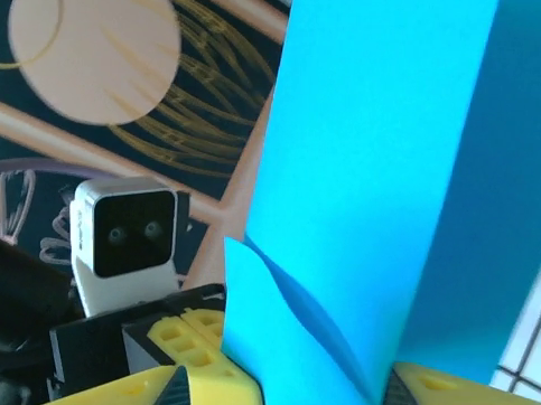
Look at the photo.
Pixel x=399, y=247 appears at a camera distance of 3.6 inches.
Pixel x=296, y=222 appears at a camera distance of 4.7 inches.
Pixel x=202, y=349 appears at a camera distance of 7.0 inches.
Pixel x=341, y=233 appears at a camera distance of 4.2 inches.
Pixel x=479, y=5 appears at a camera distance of 3.1 inches.
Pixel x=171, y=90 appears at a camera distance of 29.8 inches.
